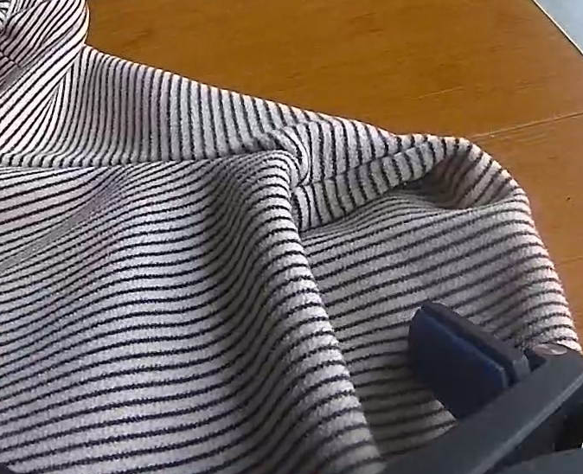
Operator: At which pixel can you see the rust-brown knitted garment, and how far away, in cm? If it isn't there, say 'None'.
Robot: None
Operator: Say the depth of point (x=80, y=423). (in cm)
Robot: 13.9 centimetres
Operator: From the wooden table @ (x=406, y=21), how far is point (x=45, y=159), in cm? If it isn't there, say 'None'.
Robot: 18.1 centimetres
